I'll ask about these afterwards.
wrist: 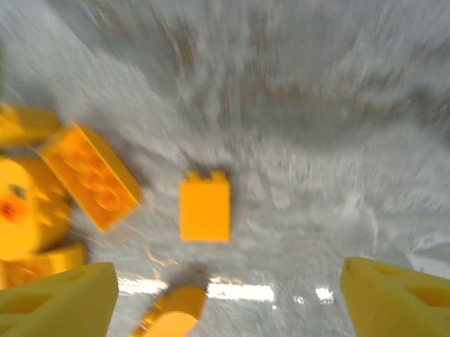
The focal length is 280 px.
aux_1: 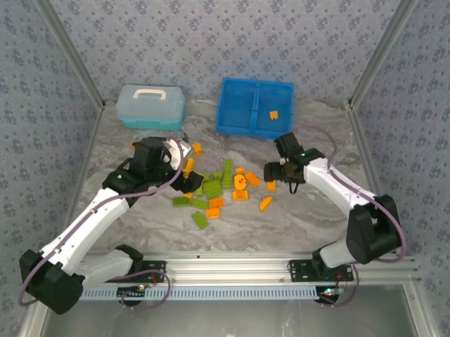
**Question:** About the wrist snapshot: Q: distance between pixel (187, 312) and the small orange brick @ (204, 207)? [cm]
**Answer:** Around 6.3 cm, point to point.

